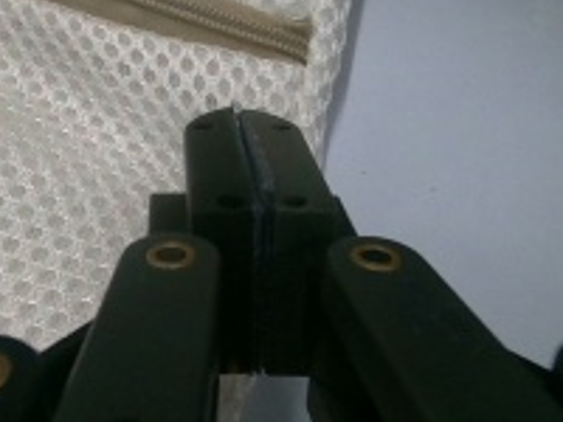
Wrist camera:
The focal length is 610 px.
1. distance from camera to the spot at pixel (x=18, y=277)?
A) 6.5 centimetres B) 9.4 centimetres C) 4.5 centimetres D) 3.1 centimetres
B)
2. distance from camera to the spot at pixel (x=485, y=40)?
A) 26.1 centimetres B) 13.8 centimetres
B)
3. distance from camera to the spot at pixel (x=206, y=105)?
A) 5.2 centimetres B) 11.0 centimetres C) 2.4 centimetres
B)
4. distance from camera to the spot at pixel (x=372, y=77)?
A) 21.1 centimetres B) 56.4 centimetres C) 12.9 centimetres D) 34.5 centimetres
C)
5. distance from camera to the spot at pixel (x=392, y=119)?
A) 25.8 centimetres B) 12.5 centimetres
B)
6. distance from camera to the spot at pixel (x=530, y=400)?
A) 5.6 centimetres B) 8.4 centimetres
A)
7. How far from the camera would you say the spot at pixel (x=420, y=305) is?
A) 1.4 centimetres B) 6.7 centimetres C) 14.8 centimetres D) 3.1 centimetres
B)
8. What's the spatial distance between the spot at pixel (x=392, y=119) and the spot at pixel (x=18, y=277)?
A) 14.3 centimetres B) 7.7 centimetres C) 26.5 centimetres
B)
